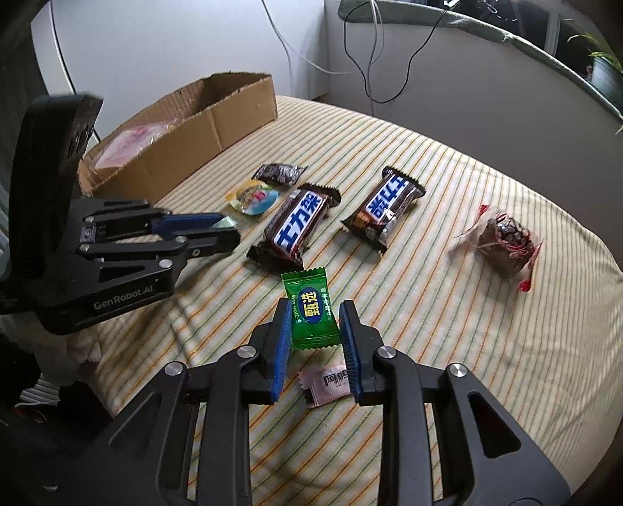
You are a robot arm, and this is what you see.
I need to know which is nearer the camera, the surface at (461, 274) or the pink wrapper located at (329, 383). the pink wrapper located at (329, 383)
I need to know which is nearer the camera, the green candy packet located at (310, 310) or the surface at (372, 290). the green candy packet located at (310, 310)
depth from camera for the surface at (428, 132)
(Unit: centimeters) approximately 52.6 centimeters
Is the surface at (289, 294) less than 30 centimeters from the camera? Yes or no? yes
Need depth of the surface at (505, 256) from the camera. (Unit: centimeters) approximately 13.1 centimeters
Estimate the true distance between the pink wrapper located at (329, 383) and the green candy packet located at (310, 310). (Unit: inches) approximately 1.7 inches
